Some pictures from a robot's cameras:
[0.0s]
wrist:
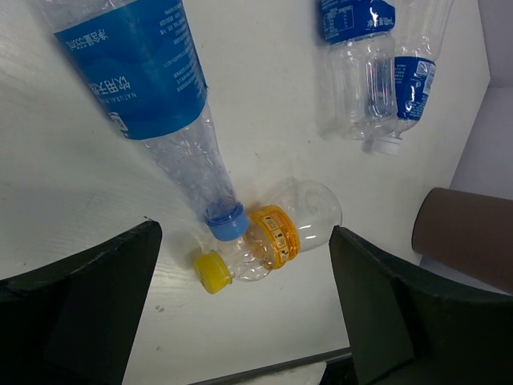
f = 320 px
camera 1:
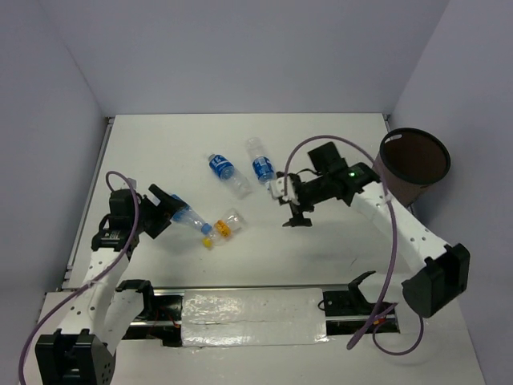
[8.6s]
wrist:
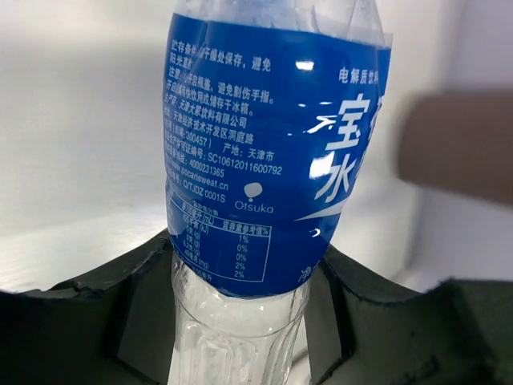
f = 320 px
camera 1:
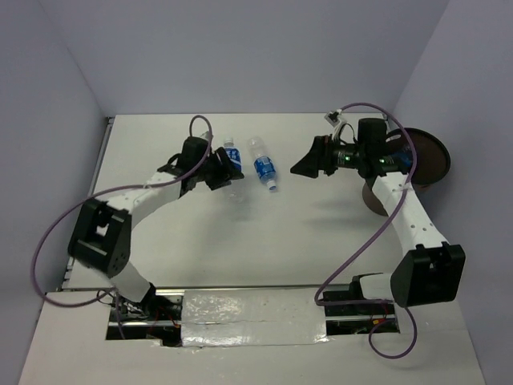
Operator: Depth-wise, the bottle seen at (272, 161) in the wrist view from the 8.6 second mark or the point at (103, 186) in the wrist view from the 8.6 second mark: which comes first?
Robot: Looks like the bottle seen at (272, 161) in the wrist view from the 8.6 second mark.
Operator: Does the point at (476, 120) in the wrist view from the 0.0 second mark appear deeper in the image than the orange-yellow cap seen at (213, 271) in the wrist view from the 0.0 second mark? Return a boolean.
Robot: true
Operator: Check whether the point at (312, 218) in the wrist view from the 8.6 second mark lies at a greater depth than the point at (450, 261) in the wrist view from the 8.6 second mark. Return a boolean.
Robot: false
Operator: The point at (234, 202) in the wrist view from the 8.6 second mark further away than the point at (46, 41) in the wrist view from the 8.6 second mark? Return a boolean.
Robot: false
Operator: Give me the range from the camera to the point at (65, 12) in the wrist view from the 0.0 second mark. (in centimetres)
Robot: Approximately 14.5 cm.
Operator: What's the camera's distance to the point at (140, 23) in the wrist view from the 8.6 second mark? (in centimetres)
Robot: Roughly 21.5 cm from the viewpoint.
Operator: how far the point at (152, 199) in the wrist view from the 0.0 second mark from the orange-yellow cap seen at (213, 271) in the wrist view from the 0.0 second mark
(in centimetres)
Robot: About 7.4 cm, straight-line.
